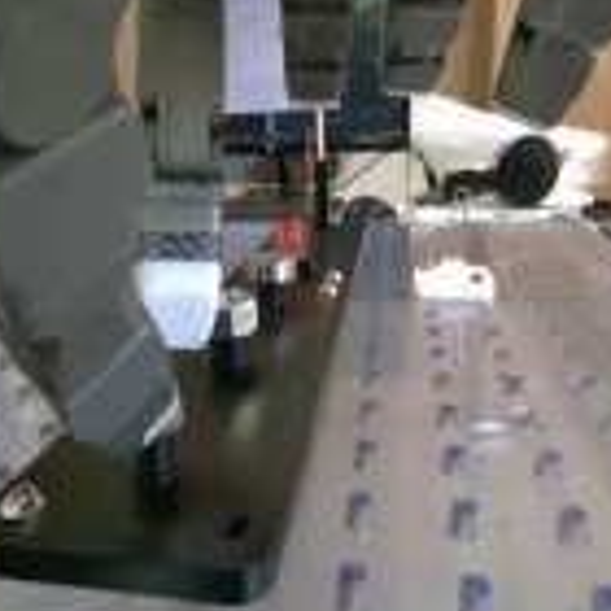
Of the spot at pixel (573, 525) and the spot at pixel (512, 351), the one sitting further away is the spot at pixel (512, 351).
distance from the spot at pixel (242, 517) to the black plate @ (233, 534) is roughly 0.4 cm
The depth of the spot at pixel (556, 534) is 13.7 cm.
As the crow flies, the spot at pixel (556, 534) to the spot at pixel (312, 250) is 26.4 cm.
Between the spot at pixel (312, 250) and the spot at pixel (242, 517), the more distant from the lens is the spot at pixel (312, 250).
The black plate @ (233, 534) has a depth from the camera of 13.2 cm.
